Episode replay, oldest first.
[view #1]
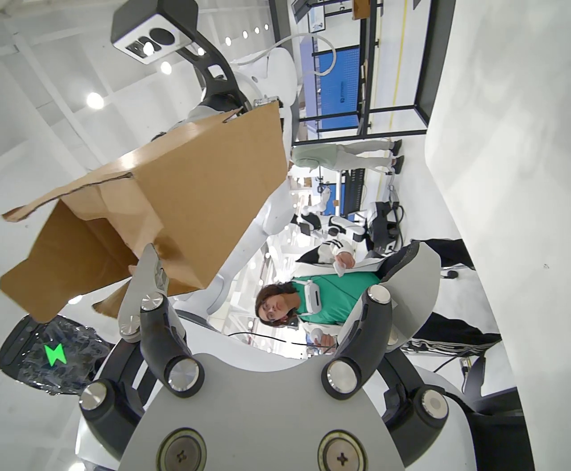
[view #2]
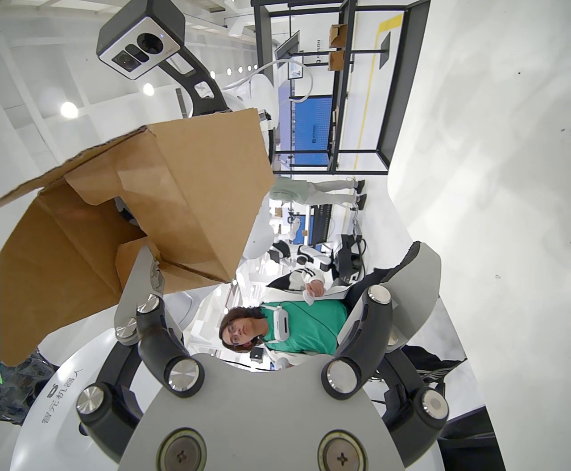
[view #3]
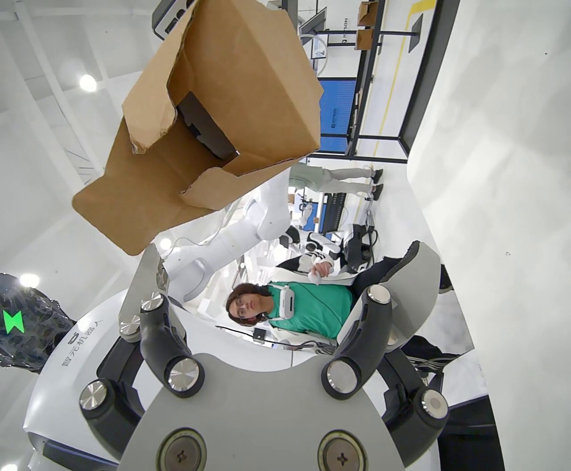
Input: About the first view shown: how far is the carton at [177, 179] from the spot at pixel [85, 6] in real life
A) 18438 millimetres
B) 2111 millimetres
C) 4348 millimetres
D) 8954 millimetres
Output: C
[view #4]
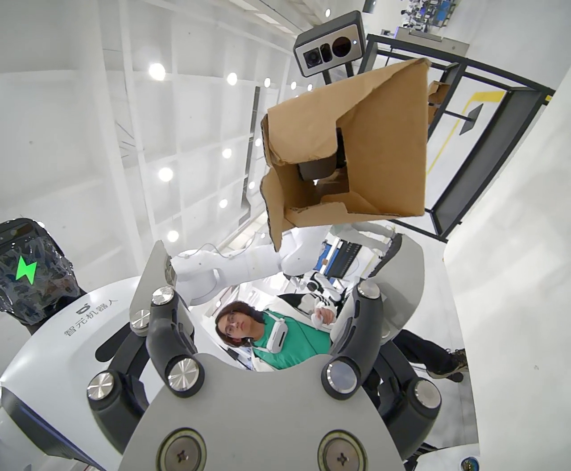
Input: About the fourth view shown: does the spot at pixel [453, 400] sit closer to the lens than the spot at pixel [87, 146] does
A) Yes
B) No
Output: A
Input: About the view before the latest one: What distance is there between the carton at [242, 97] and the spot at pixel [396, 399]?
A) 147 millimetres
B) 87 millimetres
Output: A
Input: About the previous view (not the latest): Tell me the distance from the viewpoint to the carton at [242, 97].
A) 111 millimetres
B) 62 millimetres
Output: A
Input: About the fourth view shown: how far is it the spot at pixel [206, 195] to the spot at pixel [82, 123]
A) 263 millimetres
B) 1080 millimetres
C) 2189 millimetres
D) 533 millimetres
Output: C
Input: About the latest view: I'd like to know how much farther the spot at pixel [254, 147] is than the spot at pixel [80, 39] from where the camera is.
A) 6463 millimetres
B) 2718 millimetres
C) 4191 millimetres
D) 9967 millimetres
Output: B
